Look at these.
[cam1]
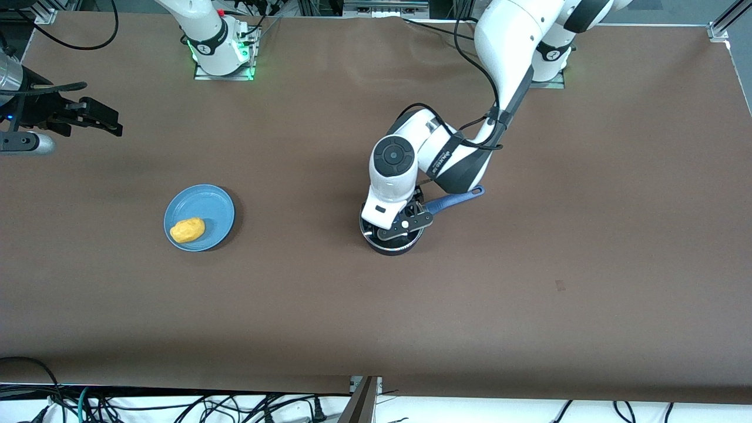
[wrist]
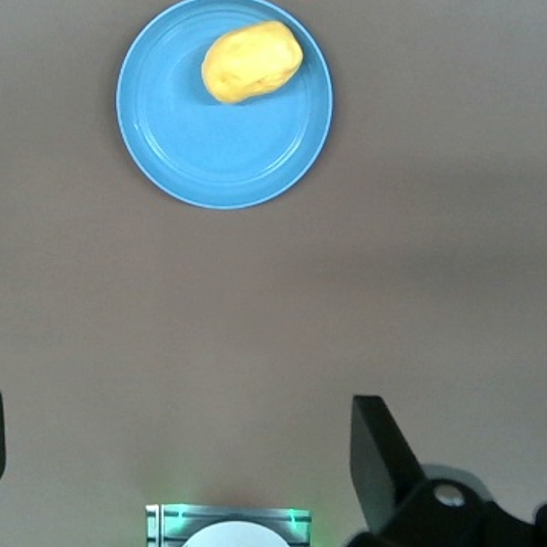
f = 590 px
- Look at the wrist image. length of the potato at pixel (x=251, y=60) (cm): 9
